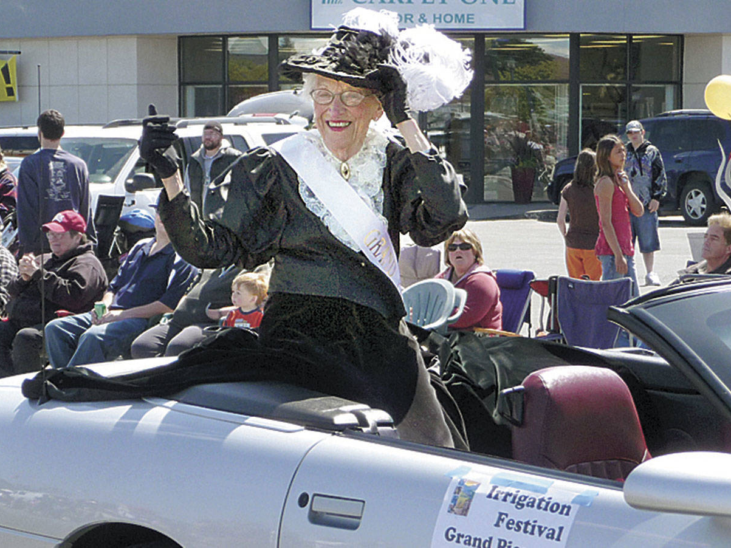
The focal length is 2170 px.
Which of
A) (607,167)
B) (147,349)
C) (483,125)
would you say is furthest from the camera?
(483,125)

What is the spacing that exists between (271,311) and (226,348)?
25 cm

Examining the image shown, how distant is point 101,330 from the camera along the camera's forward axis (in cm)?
1342

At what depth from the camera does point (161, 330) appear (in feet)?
43.2

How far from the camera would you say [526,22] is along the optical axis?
41320mm

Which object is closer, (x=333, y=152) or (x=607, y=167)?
(x=333, y=152)

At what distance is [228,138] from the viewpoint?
24.0 metres

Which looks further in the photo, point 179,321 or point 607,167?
point 607,167

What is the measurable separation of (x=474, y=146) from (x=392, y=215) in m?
36.6

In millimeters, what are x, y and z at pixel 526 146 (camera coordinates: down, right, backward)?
(-2564, 3243, -43621)

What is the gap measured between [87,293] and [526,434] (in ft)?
28.1

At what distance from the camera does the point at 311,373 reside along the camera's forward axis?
6216mm

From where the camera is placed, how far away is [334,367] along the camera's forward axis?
6239mm

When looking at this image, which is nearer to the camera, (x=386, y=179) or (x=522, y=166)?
(x=386, y=179)

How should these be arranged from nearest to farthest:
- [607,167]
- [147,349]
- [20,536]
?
[20,536] → [147,349] → [607,167]

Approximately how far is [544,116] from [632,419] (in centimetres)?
3784

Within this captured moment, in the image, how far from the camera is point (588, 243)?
1765 cm

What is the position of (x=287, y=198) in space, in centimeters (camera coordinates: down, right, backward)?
(-23, -24, -672)

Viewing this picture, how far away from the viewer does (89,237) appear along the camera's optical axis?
17.1 metres

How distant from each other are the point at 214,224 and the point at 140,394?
871 millimetres

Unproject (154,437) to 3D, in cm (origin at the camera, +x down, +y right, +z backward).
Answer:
(43, -55, -565)

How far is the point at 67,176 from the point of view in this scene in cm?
1674

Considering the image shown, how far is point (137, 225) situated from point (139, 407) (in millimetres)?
13371
